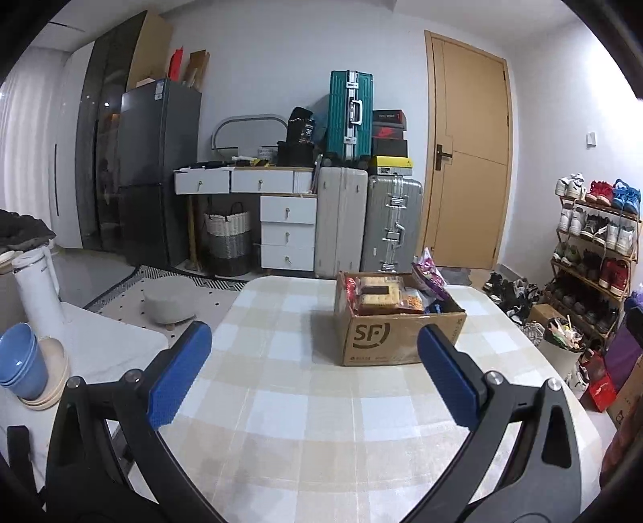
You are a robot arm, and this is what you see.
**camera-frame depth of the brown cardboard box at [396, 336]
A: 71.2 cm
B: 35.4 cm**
B

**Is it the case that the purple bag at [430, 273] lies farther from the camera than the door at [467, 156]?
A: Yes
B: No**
B

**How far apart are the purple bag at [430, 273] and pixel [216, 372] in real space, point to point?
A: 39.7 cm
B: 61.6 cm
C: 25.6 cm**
A

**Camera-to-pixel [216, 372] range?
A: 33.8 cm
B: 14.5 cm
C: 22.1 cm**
A

